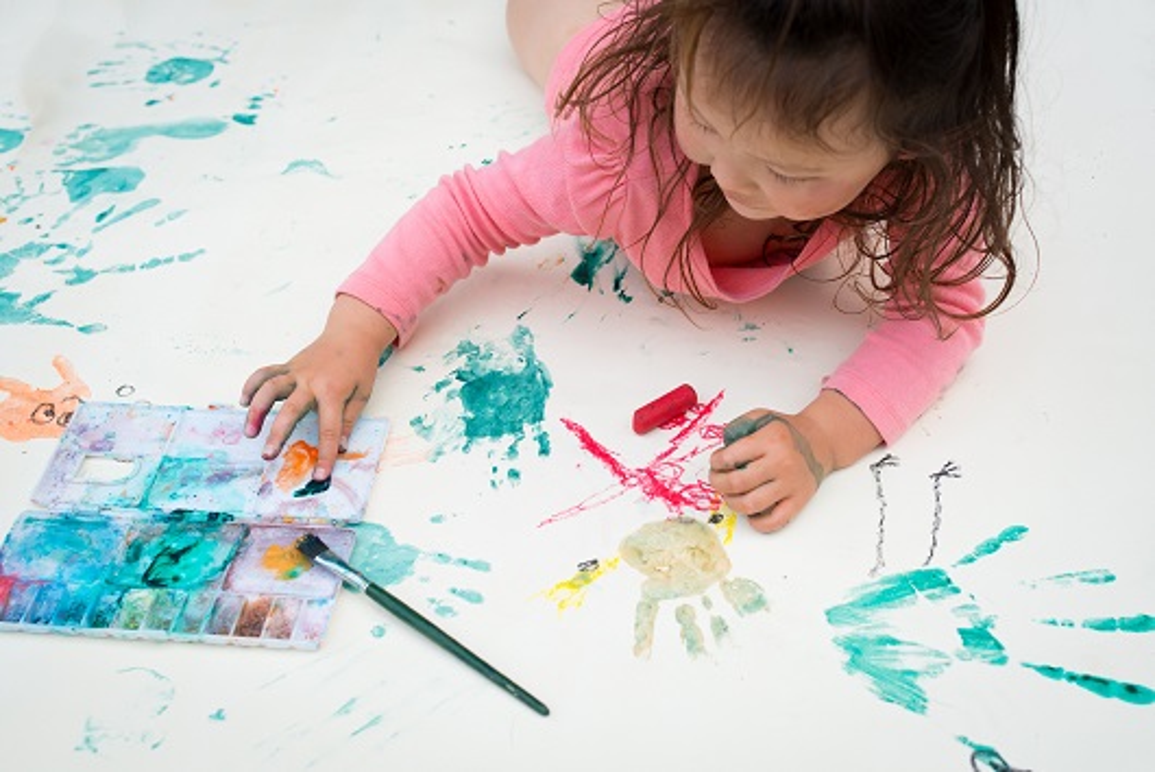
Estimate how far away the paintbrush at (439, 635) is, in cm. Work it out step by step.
Opposite edges: (299, 539), (540, 715)
Real size across the line of sight ≈ 19.5 cm
Size in pixels = √((540 - 299)² + (715 - 539)²) = 298 px
Focal length ≈ 1140 px
Depth = focal length · real size / size in pixels = 1140 · 19.5 / 298 = 74.6 cm
